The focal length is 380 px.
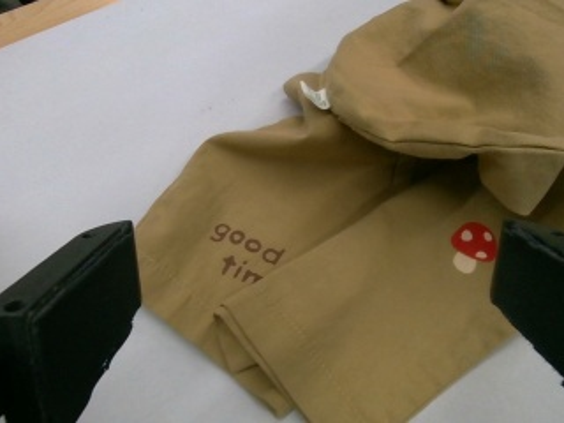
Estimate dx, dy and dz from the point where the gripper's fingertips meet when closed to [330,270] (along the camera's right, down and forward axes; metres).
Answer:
(0.018, 0.023, 0.086)

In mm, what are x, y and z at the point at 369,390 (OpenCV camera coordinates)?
(40, 82, 176)

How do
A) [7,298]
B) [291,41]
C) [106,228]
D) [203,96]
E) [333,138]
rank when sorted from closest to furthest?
[7,298], [106,228], [333,138], [203,96], [291,41]

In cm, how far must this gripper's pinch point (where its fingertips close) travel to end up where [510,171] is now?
8.5

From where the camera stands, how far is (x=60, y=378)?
6.3 cm

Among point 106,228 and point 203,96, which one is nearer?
point 106,228

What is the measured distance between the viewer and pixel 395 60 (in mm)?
207

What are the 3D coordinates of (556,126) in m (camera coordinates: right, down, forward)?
(0.106, -0.033, 0.149)

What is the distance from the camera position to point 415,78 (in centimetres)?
19.8

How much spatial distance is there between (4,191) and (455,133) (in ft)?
0.848

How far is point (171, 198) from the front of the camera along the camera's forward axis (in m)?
0.225

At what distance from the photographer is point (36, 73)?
29.9 centimetres

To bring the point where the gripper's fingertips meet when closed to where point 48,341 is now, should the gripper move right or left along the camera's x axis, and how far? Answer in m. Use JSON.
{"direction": "left", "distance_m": 0.045}

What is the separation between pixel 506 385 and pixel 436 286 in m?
0.053

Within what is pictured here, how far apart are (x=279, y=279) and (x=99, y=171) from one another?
141mm

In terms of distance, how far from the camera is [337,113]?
196mm

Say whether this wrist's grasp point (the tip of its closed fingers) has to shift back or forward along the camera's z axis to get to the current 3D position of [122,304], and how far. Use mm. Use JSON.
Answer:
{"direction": "back", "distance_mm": 31}

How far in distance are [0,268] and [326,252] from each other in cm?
18.0

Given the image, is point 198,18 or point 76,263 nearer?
point 76,263

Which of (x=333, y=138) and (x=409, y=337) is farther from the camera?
(x=333, y=138)

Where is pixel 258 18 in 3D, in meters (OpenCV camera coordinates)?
(-0.021, -0.173, 0.342)

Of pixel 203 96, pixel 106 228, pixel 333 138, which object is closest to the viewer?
pixel 106 228

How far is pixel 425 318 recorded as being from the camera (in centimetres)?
18.9

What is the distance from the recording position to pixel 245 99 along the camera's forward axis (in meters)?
0.284

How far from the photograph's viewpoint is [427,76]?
194 millimetres

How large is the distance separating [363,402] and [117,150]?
0.212 m

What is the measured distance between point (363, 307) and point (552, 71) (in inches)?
5.11
